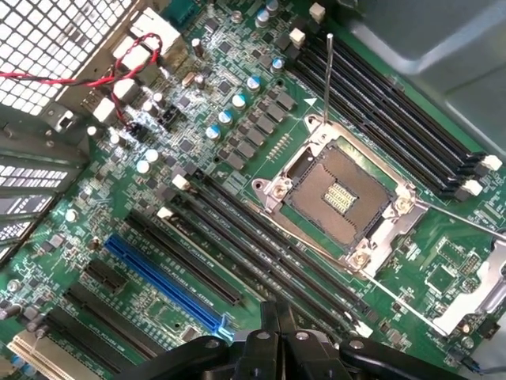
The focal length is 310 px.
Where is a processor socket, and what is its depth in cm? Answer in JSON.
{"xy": [339, 196], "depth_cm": 21.2}
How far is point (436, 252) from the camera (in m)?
0.216
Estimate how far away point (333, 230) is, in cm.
21.0
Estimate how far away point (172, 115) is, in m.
0.200
